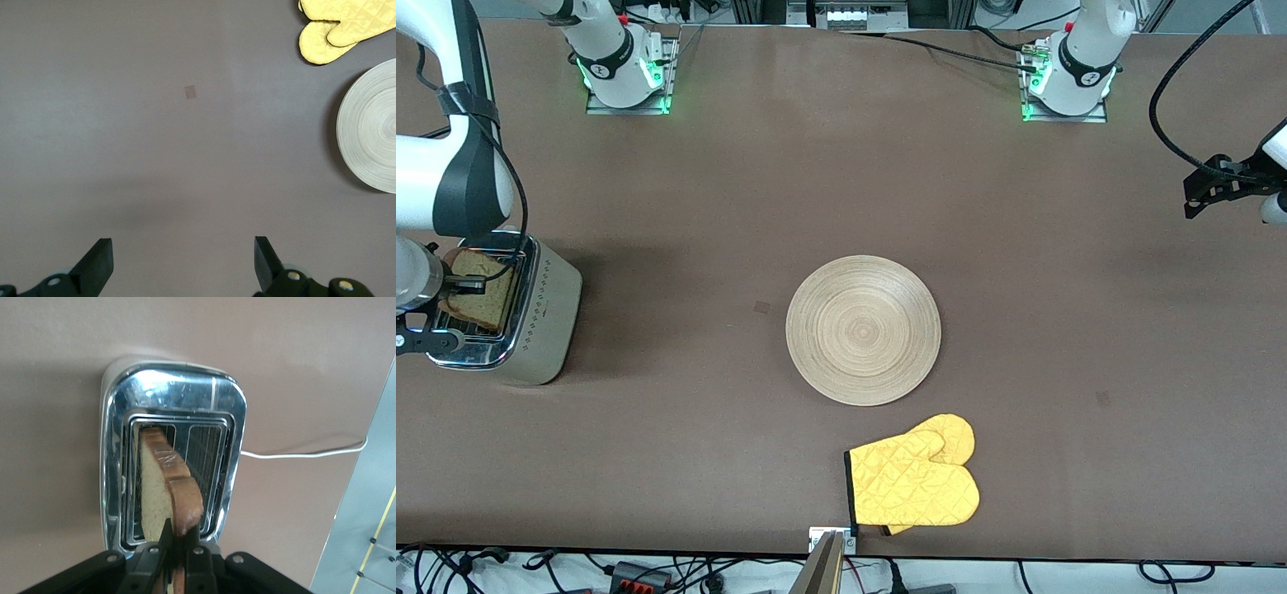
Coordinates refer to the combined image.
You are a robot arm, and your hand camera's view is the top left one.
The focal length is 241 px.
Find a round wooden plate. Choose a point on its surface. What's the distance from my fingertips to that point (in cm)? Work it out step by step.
Where the fingertips would meet: at (185, 241), depth ≈ 16.4 cm
Round wooden plate: at (371, 130), depth ≈ 54.4 cm
Ahead = object depth - fingertip depth = 54.4 - 16.4 = 38.0 cm
Right of the fingertips ≈ 40.3 cm
Down from the fingertips ≈ -10.9 cm
Total distance = √(ahead² + right² + down²) = √(38.0² + 40.3² + (-10.9)²) = 56.5 cm
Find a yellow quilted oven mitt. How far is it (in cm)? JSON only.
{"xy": [340, 25], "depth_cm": 52.1}
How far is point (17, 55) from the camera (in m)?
0.584
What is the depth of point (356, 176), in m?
0.572
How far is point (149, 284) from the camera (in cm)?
61.9
